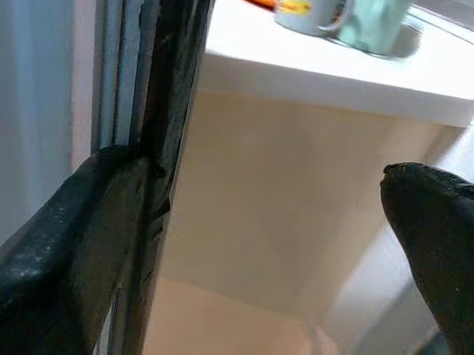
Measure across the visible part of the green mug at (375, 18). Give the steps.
Real span ≈ 6.2 cm
Endpoints: (351, 10), (400, 26)
Span in pixels = sqrt((400 - 351)^2 + (26 - 10)^2) = 52 px
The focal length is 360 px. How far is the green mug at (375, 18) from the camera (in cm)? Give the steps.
Distance = focal length * real span / span in pixels = 360 * 6.2 / 52 = 42.9 cm
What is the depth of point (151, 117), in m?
0.09
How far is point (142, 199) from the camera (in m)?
0.09
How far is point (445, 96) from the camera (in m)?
0.38
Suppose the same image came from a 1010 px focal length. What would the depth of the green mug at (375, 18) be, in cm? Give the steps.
Distance = focal length * real span / span in pixels = 1010 * 6.2 / 52 = 120.4 cm
